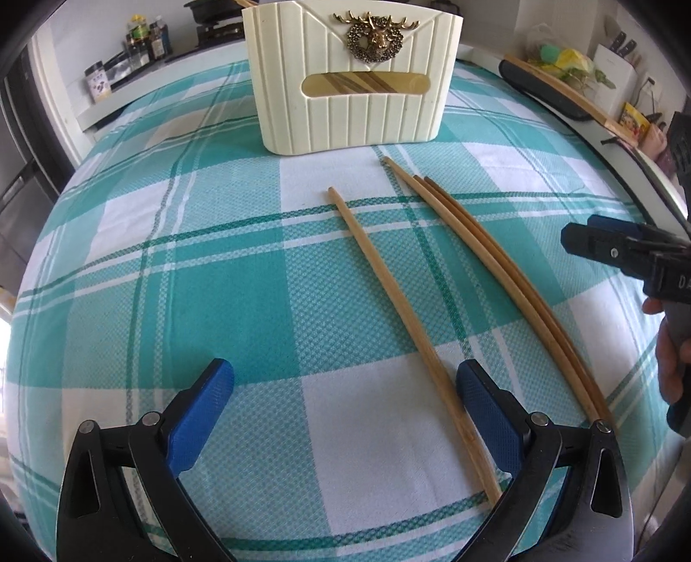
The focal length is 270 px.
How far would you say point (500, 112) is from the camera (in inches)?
10.82

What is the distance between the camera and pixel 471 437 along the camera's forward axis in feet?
0.305

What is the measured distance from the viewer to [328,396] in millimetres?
106

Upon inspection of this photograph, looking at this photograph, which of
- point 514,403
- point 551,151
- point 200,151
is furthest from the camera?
point 551,151

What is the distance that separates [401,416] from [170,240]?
0.550ft

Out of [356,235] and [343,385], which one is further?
[356,235]

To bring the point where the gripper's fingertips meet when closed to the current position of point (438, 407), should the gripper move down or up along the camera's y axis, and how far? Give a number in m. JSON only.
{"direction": "down", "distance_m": 0.018}

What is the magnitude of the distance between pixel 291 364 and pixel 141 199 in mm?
192

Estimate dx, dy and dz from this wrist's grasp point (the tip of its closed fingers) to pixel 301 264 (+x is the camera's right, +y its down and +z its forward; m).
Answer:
(-0.021, -0.046, 0.008)

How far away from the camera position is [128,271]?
0.134 meters

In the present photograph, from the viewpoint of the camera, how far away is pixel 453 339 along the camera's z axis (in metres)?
0.117

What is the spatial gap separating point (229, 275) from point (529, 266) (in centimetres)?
18.1

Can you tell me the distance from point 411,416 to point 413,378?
0.017 m

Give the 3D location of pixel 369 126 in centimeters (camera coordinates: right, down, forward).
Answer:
(2.1, -12.3, 17.8)

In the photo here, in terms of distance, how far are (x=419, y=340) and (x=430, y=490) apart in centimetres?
7.0

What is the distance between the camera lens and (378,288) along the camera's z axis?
131mm

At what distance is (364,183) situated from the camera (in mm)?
171

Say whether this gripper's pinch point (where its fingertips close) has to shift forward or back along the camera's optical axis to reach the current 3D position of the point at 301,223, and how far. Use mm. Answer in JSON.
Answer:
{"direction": "forward", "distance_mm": 21}

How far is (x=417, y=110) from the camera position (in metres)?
0.172

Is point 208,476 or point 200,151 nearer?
point 208,476

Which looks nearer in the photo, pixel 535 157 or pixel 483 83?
pixel 535 157

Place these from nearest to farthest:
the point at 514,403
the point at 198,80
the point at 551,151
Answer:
the point at 514,403 → the point at 551,151 → the point at 198,80

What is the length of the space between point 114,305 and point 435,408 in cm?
18.9

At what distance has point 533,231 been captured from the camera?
15.6 cm

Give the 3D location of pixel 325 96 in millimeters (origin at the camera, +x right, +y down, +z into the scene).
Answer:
(-12, -131, 150)

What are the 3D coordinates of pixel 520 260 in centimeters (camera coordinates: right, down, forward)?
(11.3, -1.6, 14.2)

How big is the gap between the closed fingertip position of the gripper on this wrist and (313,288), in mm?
37
